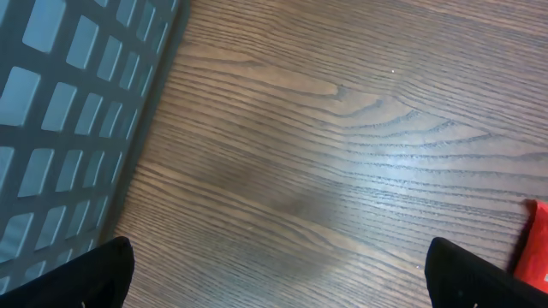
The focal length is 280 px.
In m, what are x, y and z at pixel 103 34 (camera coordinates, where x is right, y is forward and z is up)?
(-0.098, 0.157, 0.069)

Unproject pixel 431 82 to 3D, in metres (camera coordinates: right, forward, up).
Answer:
(0.137, 0.242, 0.064)

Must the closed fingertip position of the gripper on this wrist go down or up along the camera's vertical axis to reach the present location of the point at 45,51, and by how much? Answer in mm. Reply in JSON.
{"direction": "up", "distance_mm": 81}

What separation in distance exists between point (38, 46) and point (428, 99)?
10.52 inches

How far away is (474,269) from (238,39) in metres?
0.25

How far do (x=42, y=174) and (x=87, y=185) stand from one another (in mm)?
41

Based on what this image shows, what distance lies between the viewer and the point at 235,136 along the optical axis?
0.26 m

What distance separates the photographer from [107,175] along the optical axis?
20.9 cm

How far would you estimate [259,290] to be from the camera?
0.25 meters

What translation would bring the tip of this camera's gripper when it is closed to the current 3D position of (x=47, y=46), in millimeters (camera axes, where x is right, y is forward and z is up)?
(-104, 31, 84)

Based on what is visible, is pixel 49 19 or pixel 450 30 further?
pixel 450 30

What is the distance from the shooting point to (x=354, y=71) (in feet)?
0.82

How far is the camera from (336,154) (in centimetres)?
24.7

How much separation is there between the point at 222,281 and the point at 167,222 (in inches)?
2.94

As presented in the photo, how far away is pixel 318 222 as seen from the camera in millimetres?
246

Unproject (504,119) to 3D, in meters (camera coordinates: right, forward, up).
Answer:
(0.195, 0.234, 0.030)

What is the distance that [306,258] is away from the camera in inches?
9.66

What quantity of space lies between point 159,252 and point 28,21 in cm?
20.7

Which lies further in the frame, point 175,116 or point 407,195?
point 175,116

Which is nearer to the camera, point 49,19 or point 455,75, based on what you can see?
point 49,19

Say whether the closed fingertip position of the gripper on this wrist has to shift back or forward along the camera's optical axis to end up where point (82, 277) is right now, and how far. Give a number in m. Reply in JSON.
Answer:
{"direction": "back", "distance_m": 0.025}

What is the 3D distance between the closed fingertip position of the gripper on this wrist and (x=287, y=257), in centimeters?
16.3

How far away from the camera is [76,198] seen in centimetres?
18.1

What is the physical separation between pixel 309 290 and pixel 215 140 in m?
0.16

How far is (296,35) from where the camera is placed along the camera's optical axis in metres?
0.26
